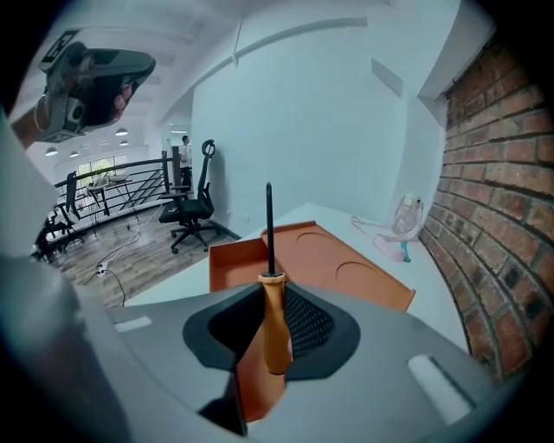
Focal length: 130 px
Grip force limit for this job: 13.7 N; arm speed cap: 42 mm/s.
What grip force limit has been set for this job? The grip force limit is 13.7 N.
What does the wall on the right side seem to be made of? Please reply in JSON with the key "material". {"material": "brick"}
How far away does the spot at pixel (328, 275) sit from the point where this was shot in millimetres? 171
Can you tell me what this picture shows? A gripper holds a screwdriver with an orange handle near an orange tray on a white table, with an office chair and railing in the background.
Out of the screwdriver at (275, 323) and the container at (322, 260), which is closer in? screwdriver
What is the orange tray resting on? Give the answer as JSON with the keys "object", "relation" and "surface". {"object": "orange tray", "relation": "on", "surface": "white table"}
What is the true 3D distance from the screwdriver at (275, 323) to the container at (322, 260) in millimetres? 128
